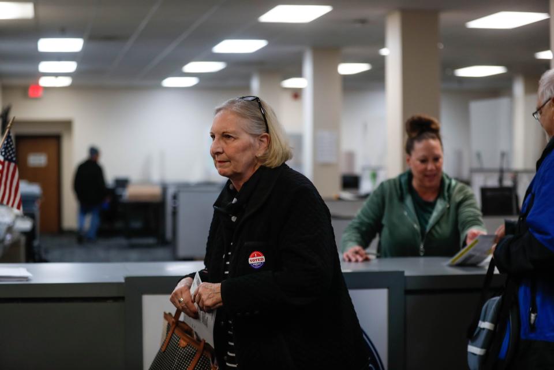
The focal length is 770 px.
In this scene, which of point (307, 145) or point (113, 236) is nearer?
point (307, 145)

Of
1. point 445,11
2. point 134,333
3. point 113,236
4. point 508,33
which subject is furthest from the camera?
point 113,236

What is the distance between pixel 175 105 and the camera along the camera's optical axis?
55.9 ft

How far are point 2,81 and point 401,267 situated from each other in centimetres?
1405

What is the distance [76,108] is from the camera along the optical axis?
1661 centimetres

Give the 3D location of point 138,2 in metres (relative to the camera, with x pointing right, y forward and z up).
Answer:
(-1.37, 7.61, 1.80)

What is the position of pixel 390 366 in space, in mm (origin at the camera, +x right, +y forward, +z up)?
(451, 3047, -718)

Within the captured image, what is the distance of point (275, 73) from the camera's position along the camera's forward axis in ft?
45.3

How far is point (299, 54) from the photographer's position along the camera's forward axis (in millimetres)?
11664

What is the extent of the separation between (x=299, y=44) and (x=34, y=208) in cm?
422

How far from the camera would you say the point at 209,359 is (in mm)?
2172

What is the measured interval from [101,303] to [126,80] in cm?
1303

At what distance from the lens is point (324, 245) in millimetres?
2023

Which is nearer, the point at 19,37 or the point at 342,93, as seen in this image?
the point at 19,37

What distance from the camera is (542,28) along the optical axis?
9.52m

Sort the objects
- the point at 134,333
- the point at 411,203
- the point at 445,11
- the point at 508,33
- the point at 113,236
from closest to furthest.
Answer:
the point at 134,333 < the point at 411,203 < the point at 445,11 < the point at 508,33 < the point at 113,236

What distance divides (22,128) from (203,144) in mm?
3912

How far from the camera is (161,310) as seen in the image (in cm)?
289

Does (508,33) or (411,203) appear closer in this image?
(411,203)

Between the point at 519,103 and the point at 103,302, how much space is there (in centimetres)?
1301

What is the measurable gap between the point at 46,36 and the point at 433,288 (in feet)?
25.6

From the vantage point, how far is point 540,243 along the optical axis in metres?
2.10

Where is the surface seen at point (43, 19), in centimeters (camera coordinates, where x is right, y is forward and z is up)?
(-257, 848, 182)
